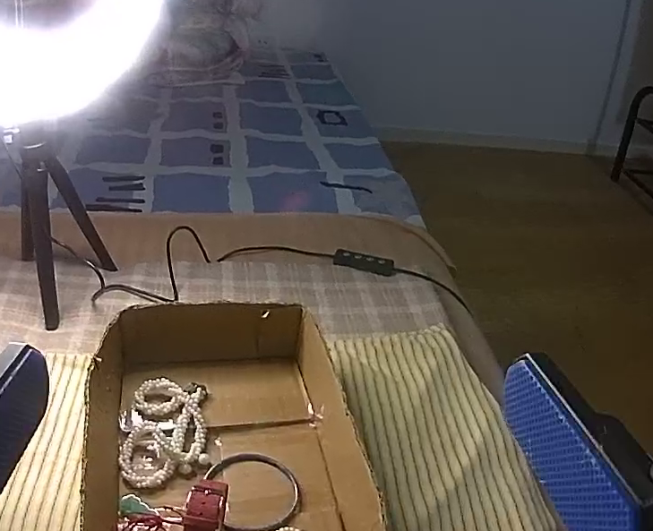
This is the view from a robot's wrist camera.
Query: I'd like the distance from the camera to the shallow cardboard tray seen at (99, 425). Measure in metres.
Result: Approx. 0.36 m
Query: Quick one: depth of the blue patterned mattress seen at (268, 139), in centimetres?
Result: Approx. 98 cm
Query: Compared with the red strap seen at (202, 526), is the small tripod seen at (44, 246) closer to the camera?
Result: Nope
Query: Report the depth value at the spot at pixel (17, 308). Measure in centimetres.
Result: Approx. 50 cm
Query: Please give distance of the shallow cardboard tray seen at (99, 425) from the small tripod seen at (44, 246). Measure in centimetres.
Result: Approx. 21 cm
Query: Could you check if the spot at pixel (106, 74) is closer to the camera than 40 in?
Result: Yep
